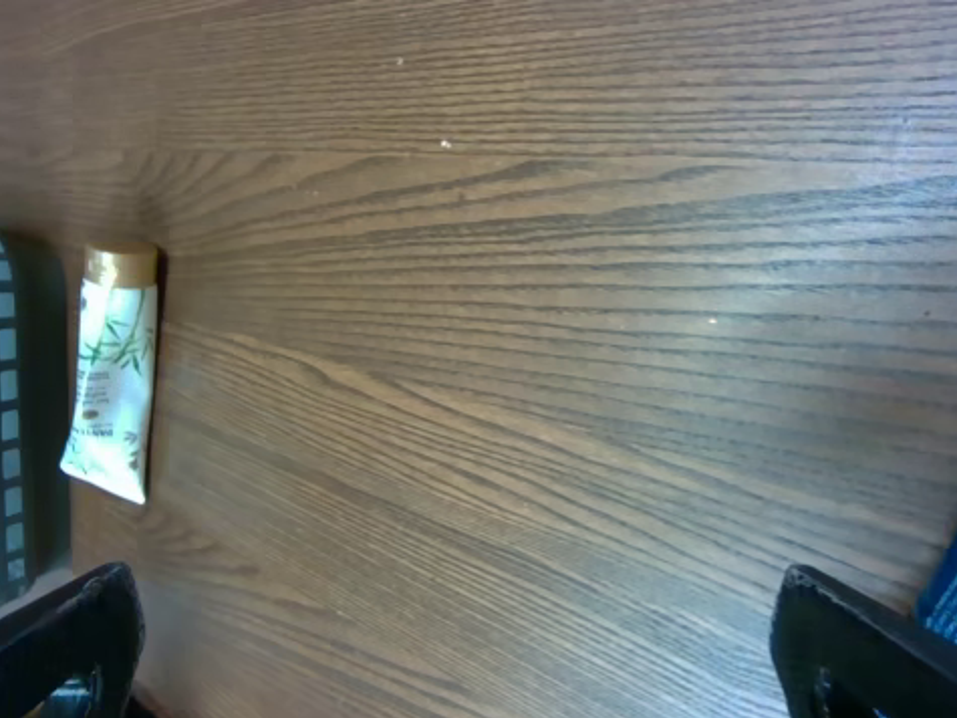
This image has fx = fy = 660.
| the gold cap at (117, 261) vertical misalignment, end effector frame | Down 5.4 cm. |
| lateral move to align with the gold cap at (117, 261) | Left 23.6 cm. |
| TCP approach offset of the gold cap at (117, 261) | 36.6 cm. |
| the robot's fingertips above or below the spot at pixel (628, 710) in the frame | Above. |
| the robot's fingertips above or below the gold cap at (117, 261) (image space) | Below. |
